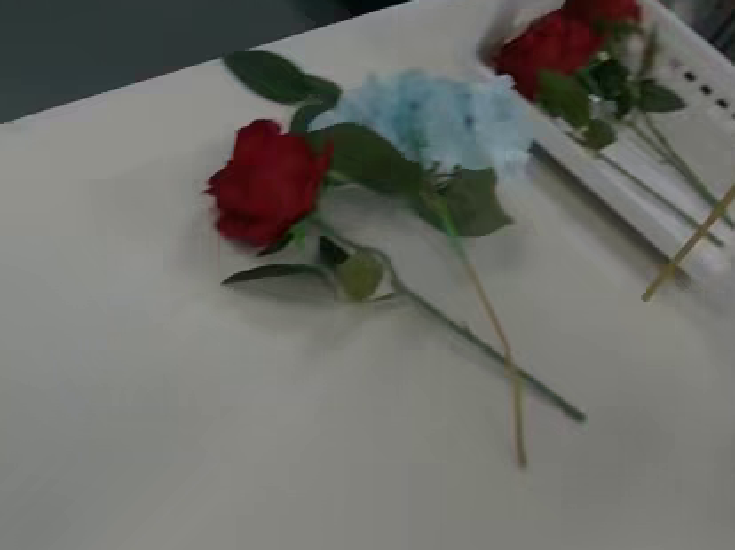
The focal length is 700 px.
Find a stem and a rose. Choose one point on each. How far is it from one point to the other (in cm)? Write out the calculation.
Stem: at (396, 281), depth ~ 50.9 cm
Rose: at (267, 181), depth ~ 42.7 cm
Difference in the image plane ~ 9.4 cm
Depth difference = 50.9 - 42.7 = 8.2 cm
Distance = sqrt(difference in the image plane**2 + depth difference**2) = sqrt(9.4**2 + 8.2**2) = 12.5 cm
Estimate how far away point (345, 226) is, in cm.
52.4
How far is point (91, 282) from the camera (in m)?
0.403
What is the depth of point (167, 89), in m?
0.524
